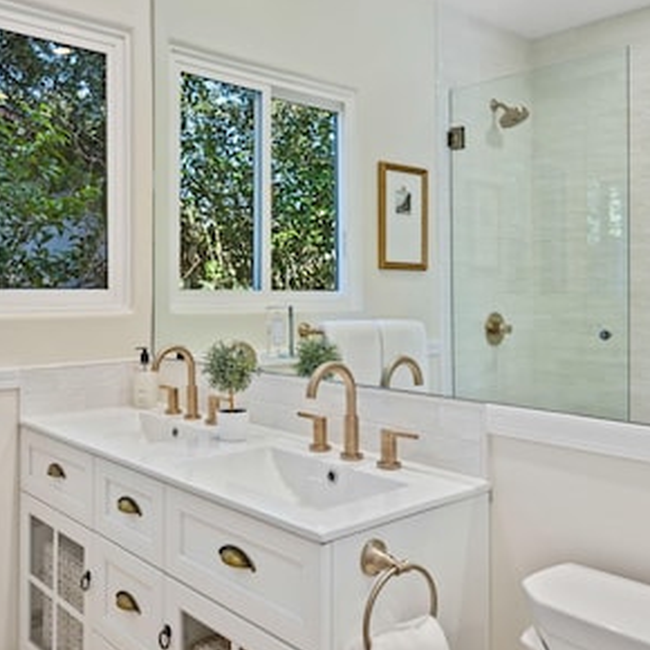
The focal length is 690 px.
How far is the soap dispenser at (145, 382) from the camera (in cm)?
220.3
